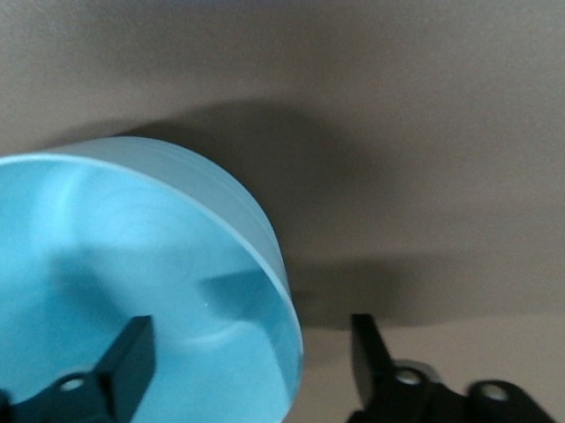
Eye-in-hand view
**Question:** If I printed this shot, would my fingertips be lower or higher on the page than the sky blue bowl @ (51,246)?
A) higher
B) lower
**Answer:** B) lower

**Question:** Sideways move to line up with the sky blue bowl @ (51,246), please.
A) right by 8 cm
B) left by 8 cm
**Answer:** B) left by 8 cm

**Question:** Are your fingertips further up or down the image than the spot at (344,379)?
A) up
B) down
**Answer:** A) up

